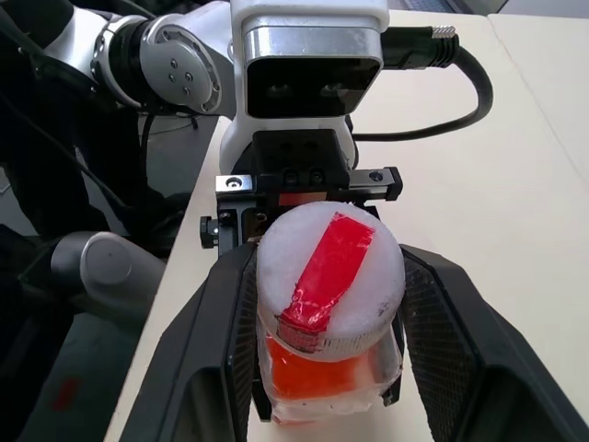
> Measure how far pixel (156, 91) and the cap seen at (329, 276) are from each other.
221 mm
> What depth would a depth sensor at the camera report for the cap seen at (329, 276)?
82 mm
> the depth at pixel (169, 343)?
64 mm
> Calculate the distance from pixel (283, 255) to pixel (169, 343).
32 mm
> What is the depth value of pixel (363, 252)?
84 mm
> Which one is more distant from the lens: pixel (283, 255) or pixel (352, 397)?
pixel (352, 397)
